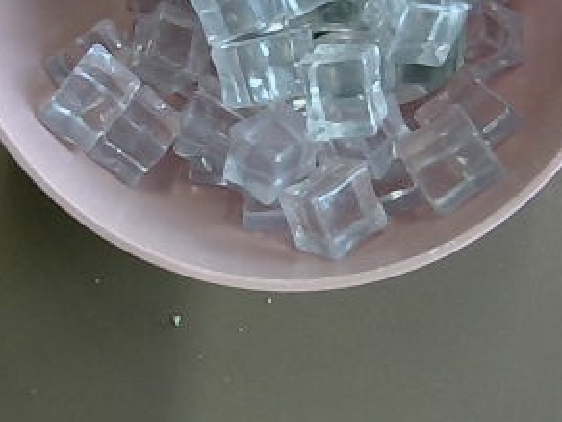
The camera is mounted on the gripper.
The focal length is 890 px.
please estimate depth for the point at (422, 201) Close to 0.279 meters.
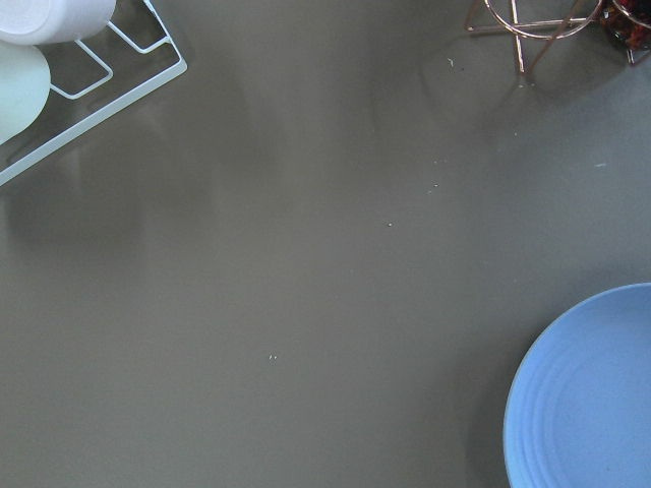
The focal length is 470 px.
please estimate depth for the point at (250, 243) Close to 0.386 meters.
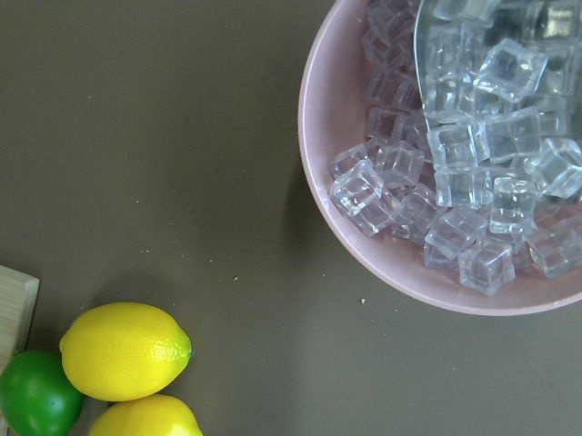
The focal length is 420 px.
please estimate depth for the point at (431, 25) Close to 0.219 meters.
